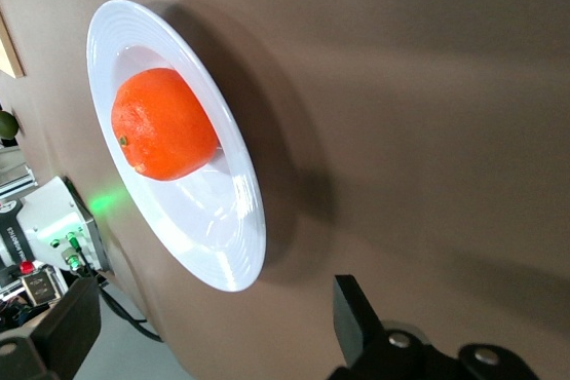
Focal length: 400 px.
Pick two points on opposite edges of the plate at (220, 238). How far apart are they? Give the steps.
Physical span ≈ 20.6 cm
Edges: (105, 3), (247, 286)
Span in pixels = √((247 - 105)² + (286 - 3)²) = 317 px
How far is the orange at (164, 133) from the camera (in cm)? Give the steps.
Physical span ≈ 7.1 cm
Edges: (132, 77), (187, 173)
Span in pixels = √((187 - 132)² + (173 - 77)²) = 111 px
Distance from the camera = focal length × physical span / span in pixels = 400 × 7.1 / 111 = 25.6 cm
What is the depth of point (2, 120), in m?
1.131
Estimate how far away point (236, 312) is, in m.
0.382
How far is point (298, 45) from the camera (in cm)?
19.0
